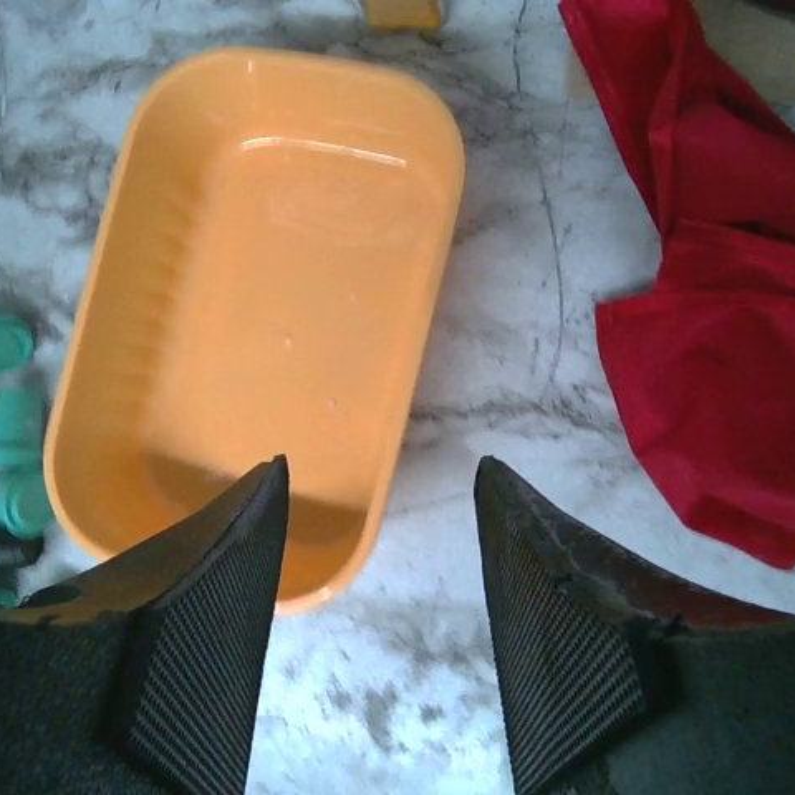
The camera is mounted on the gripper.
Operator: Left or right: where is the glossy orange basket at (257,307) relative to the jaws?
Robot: left
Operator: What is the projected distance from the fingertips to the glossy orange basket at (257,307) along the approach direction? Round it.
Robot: 18 cm
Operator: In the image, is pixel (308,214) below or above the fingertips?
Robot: above
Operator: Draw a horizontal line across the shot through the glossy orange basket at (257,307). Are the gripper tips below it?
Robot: yes
